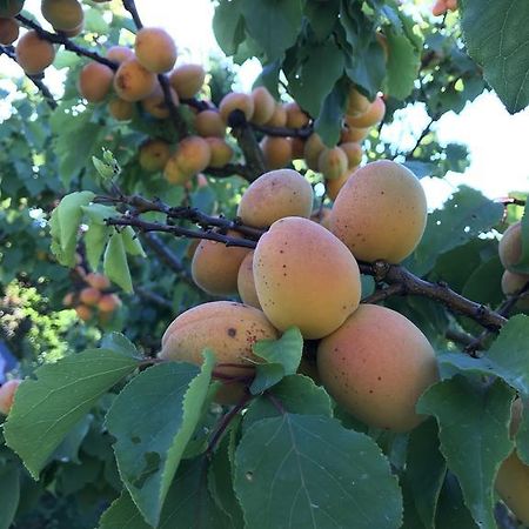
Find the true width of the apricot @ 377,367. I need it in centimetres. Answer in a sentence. The physical width of the apricot @ 377,367 comes out to 4.3 cm.
